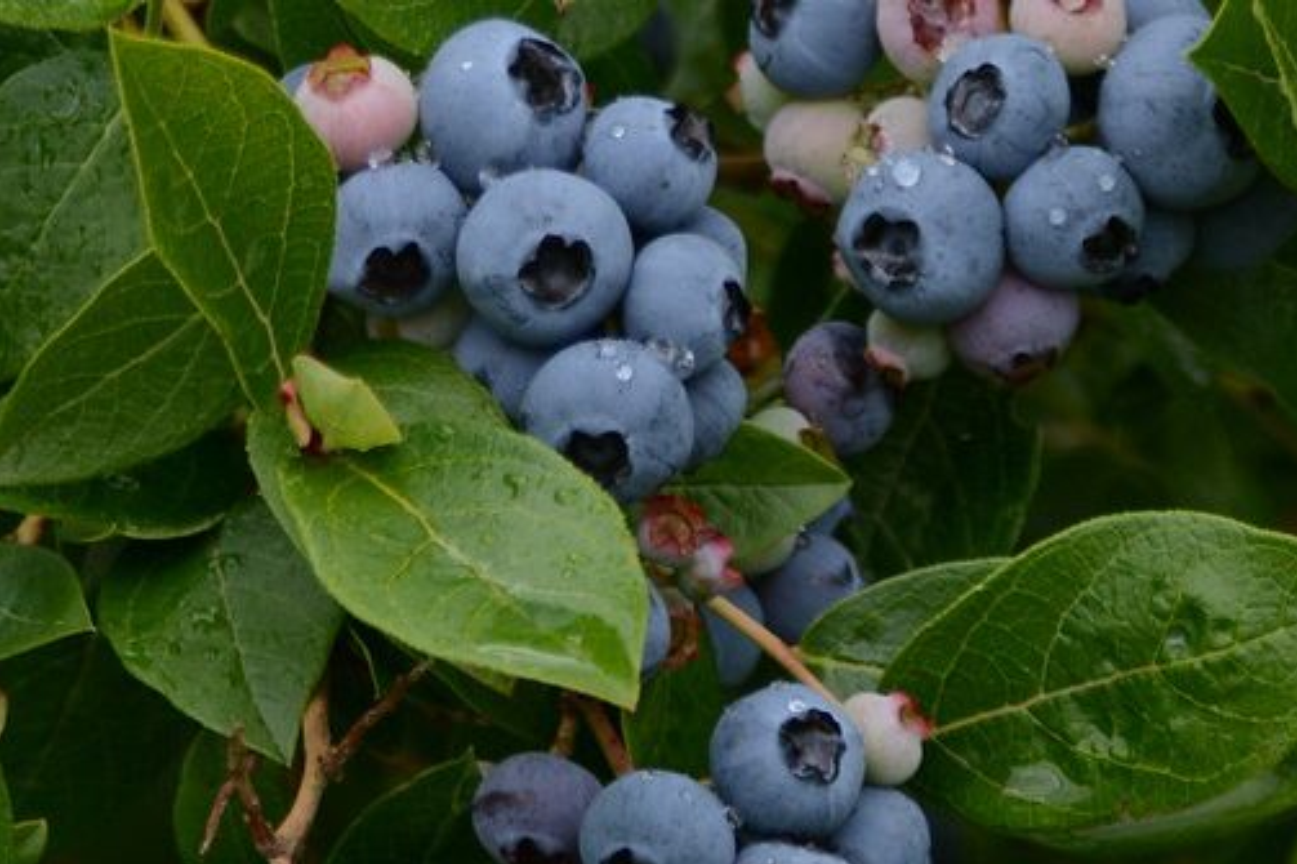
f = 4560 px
- Measure the green leaf located at (x=1135, y=669) to the blueberry located at (x=1174, y=122), straight line. Answer in millimetres.
- They're about 53 mm apart.
- Let me know the depth of the green leaf located at (x=1135, y=669). Answer in millimetres.
- I'd say 380 mm.
- how long the blueberry located at (x=1174, y=122) is? Answer in millimetres.
- I make the blueberry located at (x=1174, y=122) about 16 mm.
